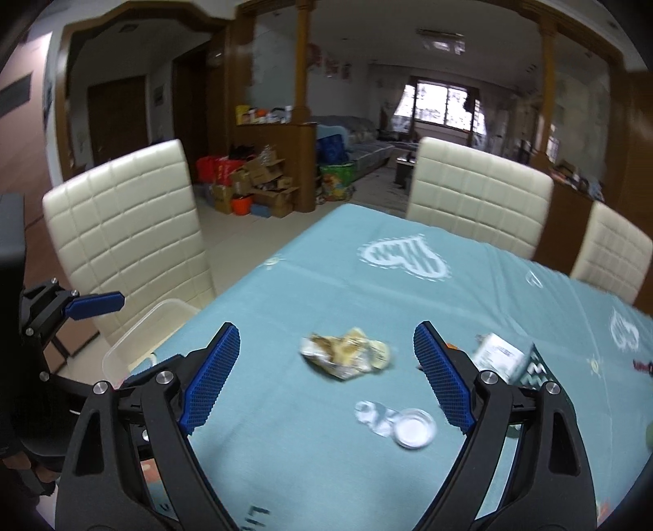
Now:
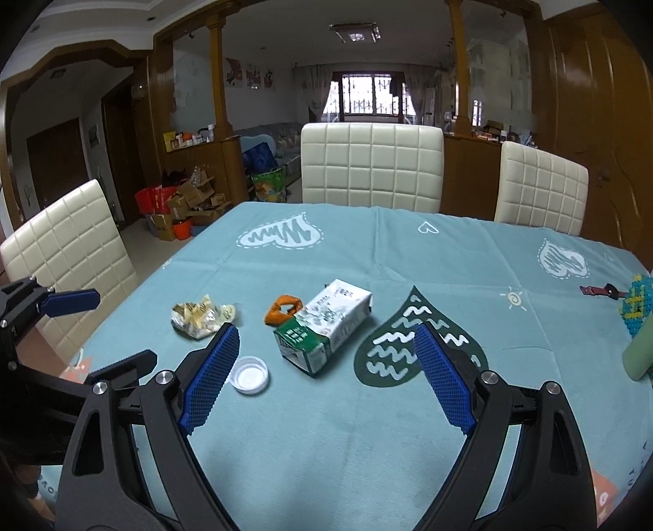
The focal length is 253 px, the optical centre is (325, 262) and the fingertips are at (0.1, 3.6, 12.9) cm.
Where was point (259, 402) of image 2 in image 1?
[424, 458]
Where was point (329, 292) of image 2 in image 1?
[489, 347]
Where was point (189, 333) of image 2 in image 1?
[333, 372]
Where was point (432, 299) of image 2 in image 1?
[545, 358]
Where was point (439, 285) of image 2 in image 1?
[548, 344]
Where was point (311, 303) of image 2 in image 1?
[477, 358]
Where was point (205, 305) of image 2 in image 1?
[359, 342]
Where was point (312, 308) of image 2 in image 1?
[479, 364]
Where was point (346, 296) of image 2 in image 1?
[505, 355]
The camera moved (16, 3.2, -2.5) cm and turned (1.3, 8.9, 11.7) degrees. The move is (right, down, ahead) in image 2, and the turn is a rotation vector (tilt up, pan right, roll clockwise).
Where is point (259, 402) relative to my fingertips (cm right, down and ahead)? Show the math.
Match in image 1: (424, 458)
Lens distortion: too large to triangulate
Depth ≈ 20.4 cm
Right of the camera ≈ -6.2 cm
Down from the camera ≈ 13.2 cm
Offset = (right, down, depth) - fingertips = (-6.2, 13.2, 20.4) - (0.1, 3.6, 12.9) = (-6.3, 9.6, 7.5) cm
Would closing now pinch that exact spot? no
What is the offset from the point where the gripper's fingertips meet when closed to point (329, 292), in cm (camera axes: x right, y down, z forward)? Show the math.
Match in image 1: (489, 347)
Lens distortion: too large to triangulate
Depth ≈ 28.0 cm
Right of the camera = (x - centre x) · depth / focal length = (329 - 325) · 28.0 / 253 = 0.4 cm
Down from the camera = (y - centre y) · depth / focal length = (292 - 262) · 28.0 / 253 = 3.3 cm
Offset = (right, down, depth) - fingertips = (0.4, 3.3, 28.0) - (0.1, 3.6, 12.9) = (0.3, -0.3, 15.1) cm
Would closing now pinch that exact spot? no
